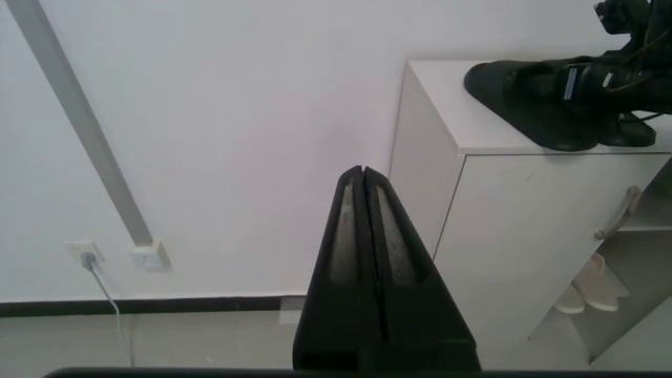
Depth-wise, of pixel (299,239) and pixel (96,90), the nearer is pixel (96,90).
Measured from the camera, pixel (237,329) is 1.044 m away.
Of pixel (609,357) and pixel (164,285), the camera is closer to pixel (609,357).
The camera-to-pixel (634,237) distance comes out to 0.742 m.
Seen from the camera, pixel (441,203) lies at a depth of 0.440 m.
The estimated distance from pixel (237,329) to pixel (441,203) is 0.846 m.
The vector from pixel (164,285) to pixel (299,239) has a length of 0.442 m.
